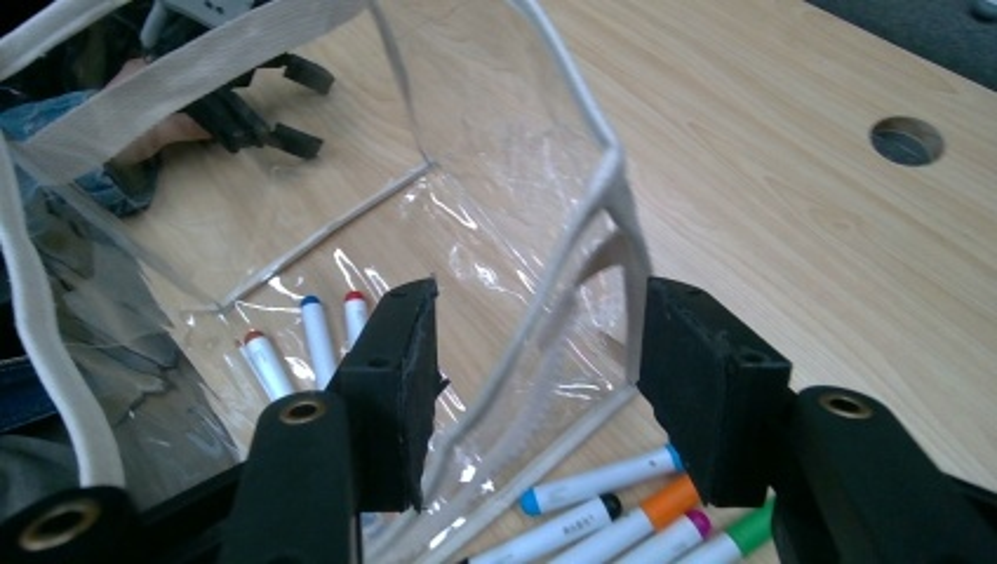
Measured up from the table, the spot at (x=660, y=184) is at 0.0 centimetres.
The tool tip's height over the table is 22.4 centimetres.
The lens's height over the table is 32.7 centimetres.
